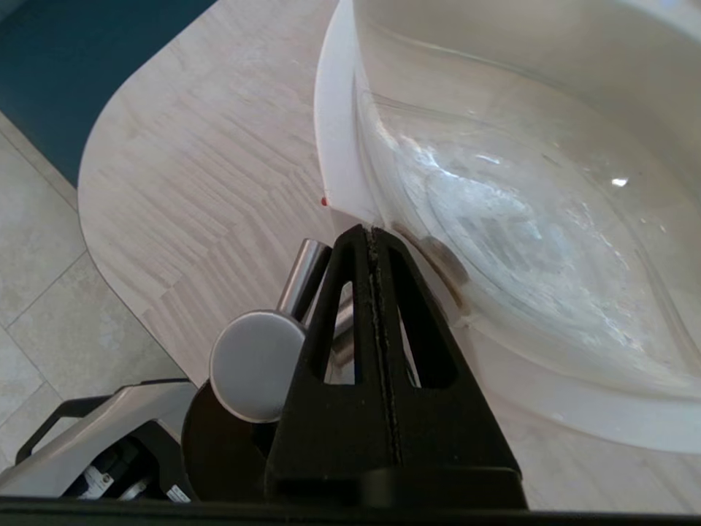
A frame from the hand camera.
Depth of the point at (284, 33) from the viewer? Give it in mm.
422 millimetres

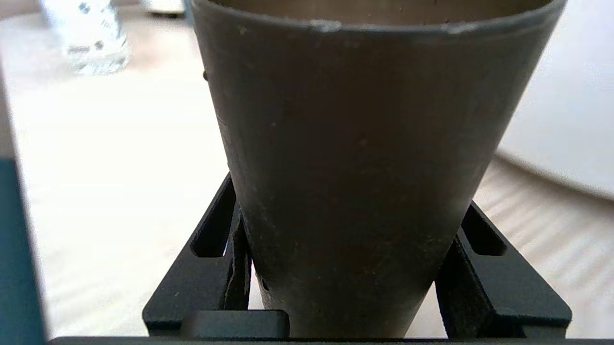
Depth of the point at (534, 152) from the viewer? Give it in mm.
216 millimetres

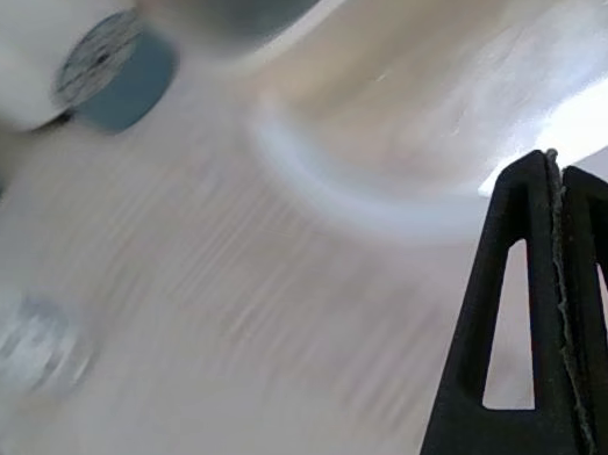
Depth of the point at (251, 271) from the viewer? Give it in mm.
632 millimetres

